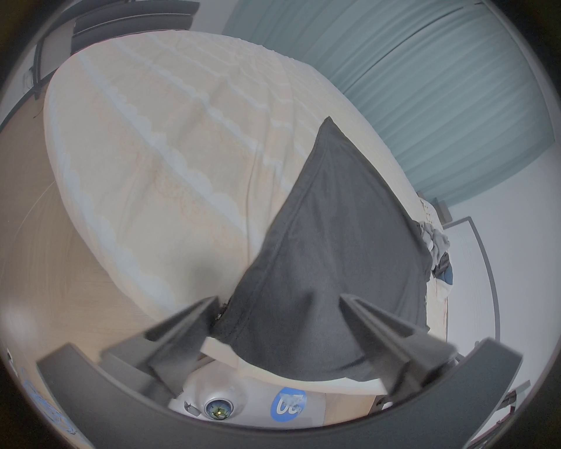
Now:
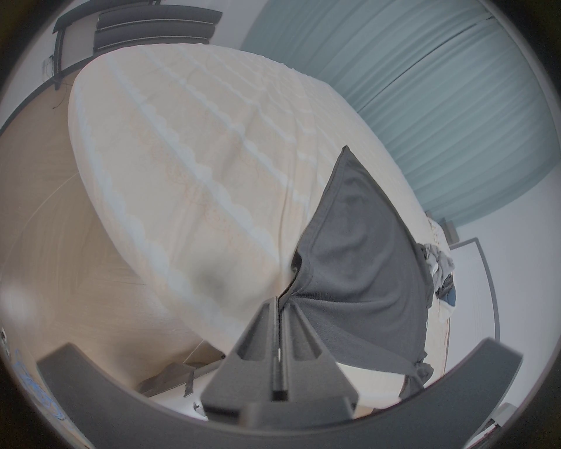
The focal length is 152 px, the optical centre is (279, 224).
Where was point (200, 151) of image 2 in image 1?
[156, 120]
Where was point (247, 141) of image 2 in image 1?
[210, 109]
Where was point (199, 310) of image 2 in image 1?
[150, 293]
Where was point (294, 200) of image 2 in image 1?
[265, 165]
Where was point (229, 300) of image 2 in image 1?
[182, 279]
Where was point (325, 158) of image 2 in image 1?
[304, 127]
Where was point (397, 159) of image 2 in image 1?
[386, 140]
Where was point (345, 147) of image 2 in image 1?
[328, 119]
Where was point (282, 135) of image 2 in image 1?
[253, 103]
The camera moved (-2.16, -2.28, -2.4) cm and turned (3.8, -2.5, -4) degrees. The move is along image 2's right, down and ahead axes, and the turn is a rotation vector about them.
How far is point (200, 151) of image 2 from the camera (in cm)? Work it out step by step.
Same point in image 1: (156, 120)
Lens distortion: too large to triangulate
Depth by eye ≈ 13.3 cm
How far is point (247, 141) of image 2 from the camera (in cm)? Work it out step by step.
Same point in image 1: (210, 109)
Lens distortion: too large to triangulate
Depth by eye ≈ 17.1 cm
